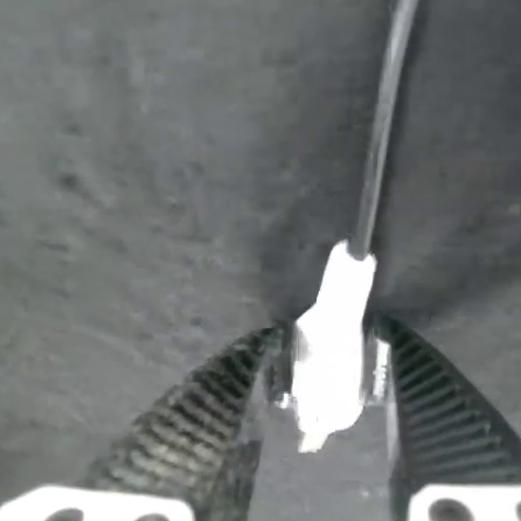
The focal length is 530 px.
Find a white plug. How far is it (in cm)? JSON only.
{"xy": [328, 360], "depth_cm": 11.8}
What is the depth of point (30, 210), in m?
0.099
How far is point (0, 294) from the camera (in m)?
0.113
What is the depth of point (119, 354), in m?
0.128
